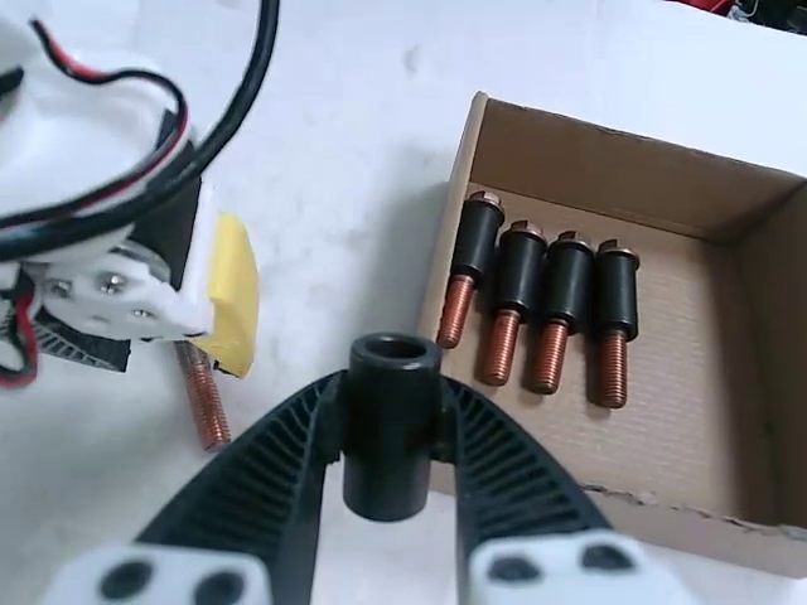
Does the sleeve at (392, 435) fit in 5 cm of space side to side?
Yes.

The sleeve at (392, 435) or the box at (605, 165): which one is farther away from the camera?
The box.

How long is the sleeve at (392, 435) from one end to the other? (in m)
0.042 m.

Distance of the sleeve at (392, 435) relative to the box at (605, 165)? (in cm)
17.9 cm.

